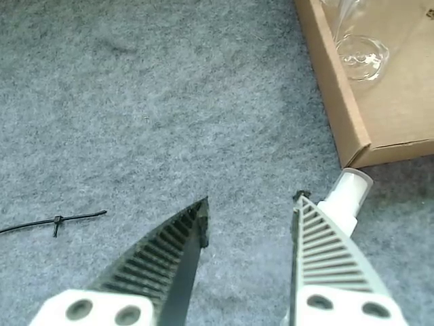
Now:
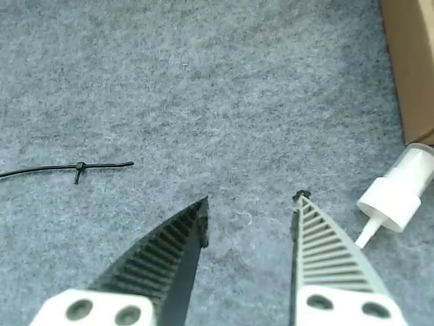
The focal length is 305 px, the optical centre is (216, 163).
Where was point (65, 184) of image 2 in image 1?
[45, 238]
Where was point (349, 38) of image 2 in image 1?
[285, 80]
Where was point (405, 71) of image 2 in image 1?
[331, 106]
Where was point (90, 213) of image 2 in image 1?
[70, 263]
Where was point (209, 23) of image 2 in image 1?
[164, 79]
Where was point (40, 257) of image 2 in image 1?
[26, 310]
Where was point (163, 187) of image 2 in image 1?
[134, 231]
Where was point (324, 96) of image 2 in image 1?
[269, 133]
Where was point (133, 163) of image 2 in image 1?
[106, 211]
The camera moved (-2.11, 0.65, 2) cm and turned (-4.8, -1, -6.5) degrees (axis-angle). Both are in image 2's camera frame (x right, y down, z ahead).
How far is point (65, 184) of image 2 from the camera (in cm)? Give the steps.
Match in image 1: (45, 238)
Lens distortion: small
Corrected for the turn = (45, 238) rotated by (4.8, 1, 6.5) degrees = (49, 192)
Parallax in x = 49 − 65 = -16 px
Pixels from centre = 49 − 216 = -167 px
Depth = (focal length × move right − pixels from centre × move ahead) ÷ parallax = (305 × (-2.11) − (-167) × 2) ÷ (-16) = (-643.55 − (-334)) ÷ (-16) = -309.55 ÷ (-16) = 19.3 cm
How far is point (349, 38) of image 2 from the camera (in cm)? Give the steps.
Match in image 1: (285, 80)
Lens distortion: small
Corrected for the turn = (285, 80) rotated by (4.8, 1, 6.5) degrees = (303, 60)
Parallax in x = 303 − 349 = -46 px
Pixels from centre = 303 − 216 = 87 px
Depth = (focal length × move right − pixels from centre × move ahead) ÷ parallax = (305 × (-2.11) − 87 × 2) ÷ (-46) = (-643.55 − 174) ÷ (-46) = -817.55 ÷ (-46) = 17.8 cm
